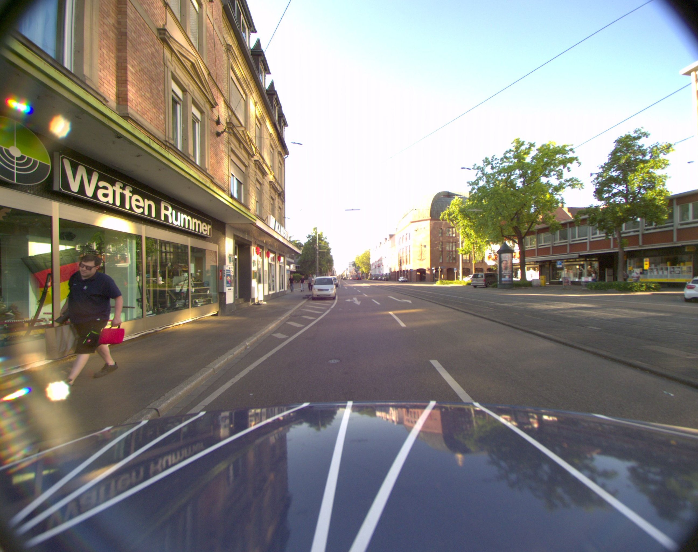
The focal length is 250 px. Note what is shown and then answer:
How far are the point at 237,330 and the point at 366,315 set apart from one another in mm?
4925

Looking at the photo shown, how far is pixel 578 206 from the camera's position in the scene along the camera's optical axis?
7918 centimetres

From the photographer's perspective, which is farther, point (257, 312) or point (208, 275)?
point (257, 312)

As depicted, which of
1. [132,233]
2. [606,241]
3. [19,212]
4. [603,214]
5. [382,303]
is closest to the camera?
[19,212]

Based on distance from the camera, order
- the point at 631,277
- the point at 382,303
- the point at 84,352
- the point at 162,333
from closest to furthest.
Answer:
the point at 84,352 → the point at 162,333 → the point at 382,303 → the point at 631,277

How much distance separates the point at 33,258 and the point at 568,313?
15.1 m

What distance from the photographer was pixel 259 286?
13238mm

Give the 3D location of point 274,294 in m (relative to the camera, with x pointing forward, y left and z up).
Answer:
(17.78, 5.48, -1.13)

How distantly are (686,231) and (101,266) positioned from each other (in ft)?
119

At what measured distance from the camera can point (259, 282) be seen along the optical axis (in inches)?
582

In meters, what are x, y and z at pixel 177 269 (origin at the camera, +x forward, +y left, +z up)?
(8.01, 5.65, 0.29)

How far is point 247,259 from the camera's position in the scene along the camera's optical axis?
42.0 feet

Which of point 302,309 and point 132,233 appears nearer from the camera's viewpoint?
point 132,233

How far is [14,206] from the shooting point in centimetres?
344

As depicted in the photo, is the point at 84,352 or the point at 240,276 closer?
the point at 84,352

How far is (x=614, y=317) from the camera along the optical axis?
856 cm

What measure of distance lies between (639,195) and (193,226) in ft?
110

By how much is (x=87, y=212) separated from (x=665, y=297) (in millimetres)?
29107

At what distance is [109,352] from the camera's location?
3.37m

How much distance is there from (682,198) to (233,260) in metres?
34.3

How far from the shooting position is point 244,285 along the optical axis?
42.0 ft

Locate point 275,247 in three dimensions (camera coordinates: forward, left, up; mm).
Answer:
(16743, 5120, 2115)

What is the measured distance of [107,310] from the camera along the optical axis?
3426mm
